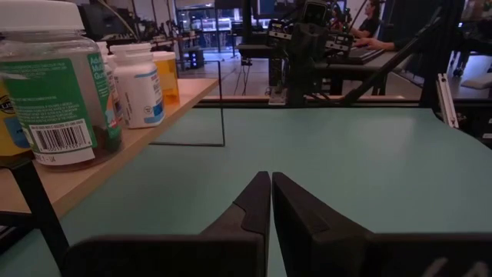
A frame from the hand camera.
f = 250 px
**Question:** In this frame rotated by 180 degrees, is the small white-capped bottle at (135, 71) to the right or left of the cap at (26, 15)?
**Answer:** left

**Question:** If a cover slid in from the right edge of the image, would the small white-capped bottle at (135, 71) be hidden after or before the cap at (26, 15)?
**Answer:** before

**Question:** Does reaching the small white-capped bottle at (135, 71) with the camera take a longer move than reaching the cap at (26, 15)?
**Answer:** yes

